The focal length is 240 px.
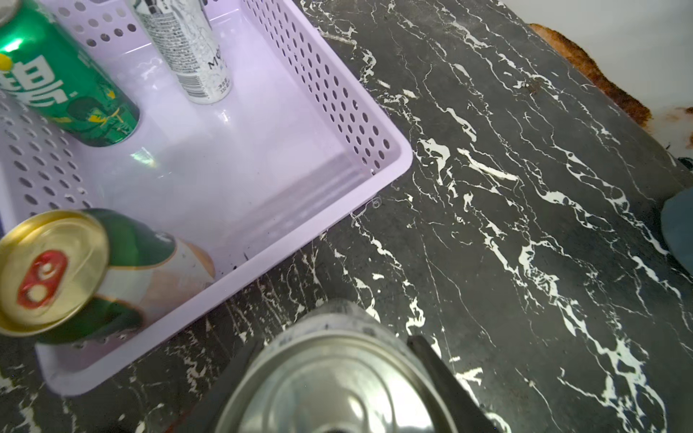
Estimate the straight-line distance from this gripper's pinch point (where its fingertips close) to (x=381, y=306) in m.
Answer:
0.140

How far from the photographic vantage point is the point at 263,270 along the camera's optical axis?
152 millimetres

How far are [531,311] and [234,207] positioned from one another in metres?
0.305

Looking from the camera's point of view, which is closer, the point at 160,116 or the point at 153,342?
the point at 153,342

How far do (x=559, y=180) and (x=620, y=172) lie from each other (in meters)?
0.084

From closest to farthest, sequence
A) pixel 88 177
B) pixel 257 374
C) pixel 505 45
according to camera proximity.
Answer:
pixel 257 374 < pixel 88 177 < pixel 505 45

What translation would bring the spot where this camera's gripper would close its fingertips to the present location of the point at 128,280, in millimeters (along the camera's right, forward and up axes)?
(-107, 27, 17)

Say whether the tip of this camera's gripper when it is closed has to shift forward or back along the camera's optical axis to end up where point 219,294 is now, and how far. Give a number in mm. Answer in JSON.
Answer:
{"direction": "forward", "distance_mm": 48}

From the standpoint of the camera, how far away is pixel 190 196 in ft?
0.797

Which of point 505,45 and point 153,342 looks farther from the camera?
point 505,45

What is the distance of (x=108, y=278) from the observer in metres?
0.115

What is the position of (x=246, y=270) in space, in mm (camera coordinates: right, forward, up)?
(-57, 149, -34)

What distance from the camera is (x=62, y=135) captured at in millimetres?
239

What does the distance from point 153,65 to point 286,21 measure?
0.171 meters

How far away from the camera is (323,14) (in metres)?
0.336

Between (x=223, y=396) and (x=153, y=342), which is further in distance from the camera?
(x=153, y=342)

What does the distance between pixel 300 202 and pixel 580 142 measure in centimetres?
34.9

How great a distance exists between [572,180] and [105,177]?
1.659 ft

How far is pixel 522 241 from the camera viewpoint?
254mm

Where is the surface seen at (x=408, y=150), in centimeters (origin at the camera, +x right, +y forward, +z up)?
(5.2, 18.1, 4.3)

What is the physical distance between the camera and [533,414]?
207 mm

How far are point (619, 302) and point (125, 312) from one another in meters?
0.410

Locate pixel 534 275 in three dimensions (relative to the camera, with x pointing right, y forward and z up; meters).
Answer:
(0.197, 0.244, -0.061)

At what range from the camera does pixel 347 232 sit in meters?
0.245

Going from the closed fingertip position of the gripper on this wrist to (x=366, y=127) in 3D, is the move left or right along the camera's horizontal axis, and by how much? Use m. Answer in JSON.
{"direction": "right", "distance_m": 0.024}

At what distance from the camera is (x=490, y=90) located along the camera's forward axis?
31.6 centimetres

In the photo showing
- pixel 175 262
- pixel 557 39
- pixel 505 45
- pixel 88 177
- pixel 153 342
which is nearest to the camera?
pixel 153 342
